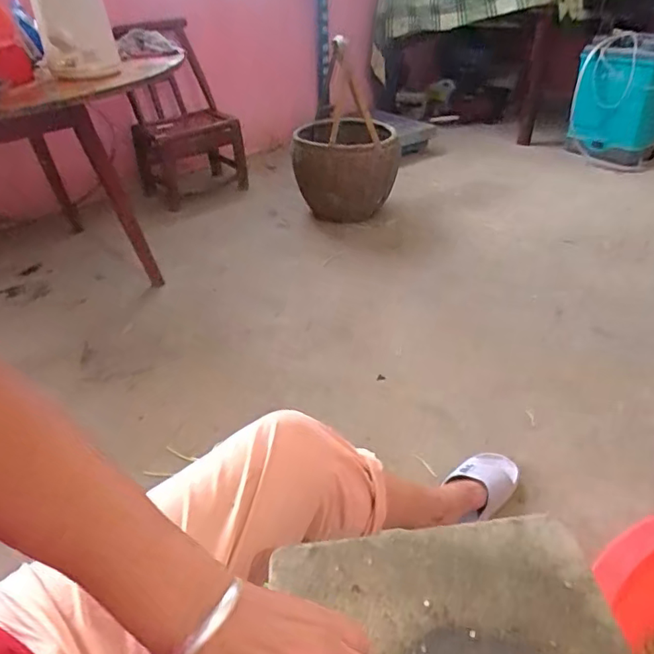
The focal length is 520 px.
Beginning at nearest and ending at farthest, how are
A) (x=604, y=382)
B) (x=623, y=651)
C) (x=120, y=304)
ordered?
1. (x=623, y=651)
2. (x=604, y=382)
3. (x=120, y=304)

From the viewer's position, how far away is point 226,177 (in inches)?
85.98

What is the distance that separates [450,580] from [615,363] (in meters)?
1.01

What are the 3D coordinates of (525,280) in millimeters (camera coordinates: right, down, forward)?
(597, -139, 1556)

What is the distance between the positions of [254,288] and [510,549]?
1.29 meters

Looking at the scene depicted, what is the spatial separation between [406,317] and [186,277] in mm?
733

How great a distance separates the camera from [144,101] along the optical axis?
1.89 m

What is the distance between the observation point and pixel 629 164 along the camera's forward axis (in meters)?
2.40

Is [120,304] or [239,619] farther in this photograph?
[120,304]

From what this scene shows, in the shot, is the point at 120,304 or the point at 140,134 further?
the point at 140,134

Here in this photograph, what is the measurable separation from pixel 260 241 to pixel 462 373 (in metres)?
0.94

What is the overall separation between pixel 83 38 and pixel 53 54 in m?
0.09

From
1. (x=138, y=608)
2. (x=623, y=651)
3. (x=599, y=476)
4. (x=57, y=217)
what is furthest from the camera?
(x=57, y=217)

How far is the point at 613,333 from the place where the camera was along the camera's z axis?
1.32m

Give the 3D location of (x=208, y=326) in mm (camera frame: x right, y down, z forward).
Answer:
(-347, -1, 1516)

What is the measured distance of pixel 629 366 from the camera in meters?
1.24

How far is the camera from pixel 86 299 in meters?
1.66

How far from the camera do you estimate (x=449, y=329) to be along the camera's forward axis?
1.49 m

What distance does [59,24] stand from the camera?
3.354 ft

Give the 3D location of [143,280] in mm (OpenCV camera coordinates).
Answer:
(-598, -150, 1689)

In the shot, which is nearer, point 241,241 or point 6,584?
point 6,584

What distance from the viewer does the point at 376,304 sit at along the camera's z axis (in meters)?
1.56

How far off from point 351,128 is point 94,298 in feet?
4.45
